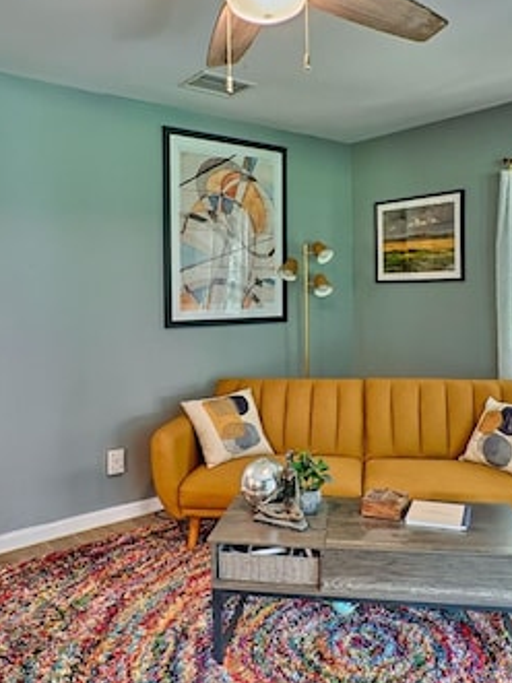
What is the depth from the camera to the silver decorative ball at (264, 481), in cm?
235.4
